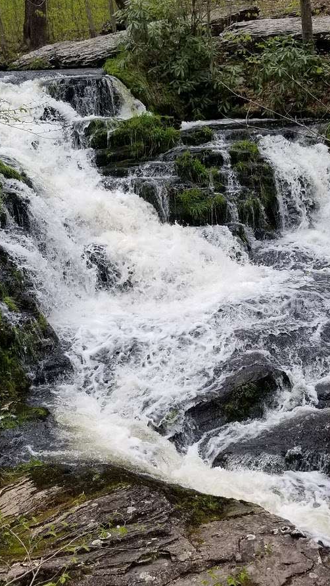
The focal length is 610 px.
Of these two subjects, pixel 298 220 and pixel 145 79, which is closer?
pixel 298 220

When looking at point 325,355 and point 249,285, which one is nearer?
point 325,355

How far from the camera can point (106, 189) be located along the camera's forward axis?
935cm

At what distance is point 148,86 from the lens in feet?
38.4

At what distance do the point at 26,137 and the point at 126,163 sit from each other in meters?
1.67

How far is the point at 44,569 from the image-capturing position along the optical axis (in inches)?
137

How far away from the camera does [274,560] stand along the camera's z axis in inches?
141

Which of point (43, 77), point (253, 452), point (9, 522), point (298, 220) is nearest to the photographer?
point (9, 522)

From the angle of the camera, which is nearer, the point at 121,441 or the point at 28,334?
the point at 121,441

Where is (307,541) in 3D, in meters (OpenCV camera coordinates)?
(0.88, 1.54, 3.77)

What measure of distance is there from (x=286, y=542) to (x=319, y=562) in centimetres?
25

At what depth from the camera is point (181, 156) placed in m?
9.78

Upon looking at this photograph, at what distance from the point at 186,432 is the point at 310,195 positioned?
17.9 ft

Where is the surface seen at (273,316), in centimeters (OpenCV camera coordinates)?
(123, 27, 701)

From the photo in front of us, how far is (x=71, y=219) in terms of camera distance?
858 cm

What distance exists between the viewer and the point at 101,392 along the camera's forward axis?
20.6 ft

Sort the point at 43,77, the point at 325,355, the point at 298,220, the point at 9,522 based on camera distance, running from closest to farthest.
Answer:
the point at 9,522
the point at 325,355
the point at 298,220
the point at 43,77

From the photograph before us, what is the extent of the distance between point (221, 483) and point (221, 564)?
4.35 feet

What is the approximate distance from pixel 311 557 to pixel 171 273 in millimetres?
5057

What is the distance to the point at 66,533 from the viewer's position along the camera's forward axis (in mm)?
3825

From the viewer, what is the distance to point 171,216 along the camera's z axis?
916 cm

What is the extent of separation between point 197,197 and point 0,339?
4.07m

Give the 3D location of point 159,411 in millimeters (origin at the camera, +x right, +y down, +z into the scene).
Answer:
(-55, 1137, 5815)
